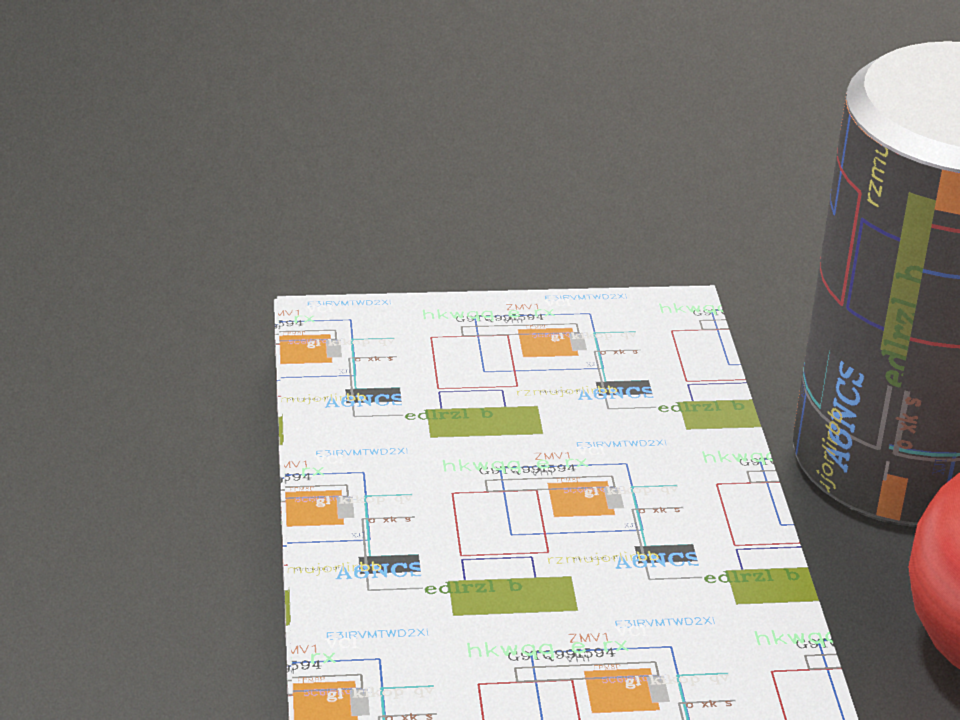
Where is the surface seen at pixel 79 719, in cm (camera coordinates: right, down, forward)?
(-9.9, 8.9, 52.8)

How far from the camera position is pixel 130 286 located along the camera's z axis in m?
0.682

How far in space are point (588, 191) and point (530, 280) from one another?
2.37 inches

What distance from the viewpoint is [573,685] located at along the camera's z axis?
1.695ft

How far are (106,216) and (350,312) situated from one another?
0.389 ft

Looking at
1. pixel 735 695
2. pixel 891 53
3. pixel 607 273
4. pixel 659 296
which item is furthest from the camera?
pixel 607 273

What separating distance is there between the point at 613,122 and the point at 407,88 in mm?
78

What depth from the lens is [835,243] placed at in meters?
0.569

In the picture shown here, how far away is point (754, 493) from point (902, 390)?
0.048m

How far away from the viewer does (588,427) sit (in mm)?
599

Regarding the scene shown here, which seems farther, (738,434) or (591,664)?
(738,434)

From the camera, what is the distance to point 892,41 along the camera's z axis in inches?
33.01

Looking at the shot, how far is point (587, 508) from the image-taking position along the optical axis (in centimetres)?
57.1

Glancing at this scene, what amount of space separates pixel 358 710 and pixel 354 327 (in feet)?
0.517

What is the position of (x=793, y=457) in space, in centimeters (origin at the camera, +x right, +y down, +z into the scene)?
(9.2, 2.8, 62.3)

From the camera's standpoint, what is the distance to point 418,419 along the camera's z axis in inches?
23.60

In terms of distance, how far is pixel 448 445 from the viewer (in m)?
0.590

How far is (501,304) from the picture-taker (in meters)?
0.647

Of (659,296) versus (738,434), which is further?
(659,296)

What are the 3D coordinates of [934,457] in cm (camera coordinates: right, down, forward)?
(12.3, 2.6, 58.0)

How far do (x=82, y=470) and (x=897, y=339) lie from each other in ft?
0.755

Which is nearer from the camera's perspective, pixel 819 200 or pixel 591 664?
pixel 591 664

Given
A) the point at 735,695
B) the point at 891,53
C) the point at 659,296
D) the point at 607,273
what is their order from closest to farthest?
the point at 735,695 < the point at 891,53 < the point at 659,296 < the point at 607,273
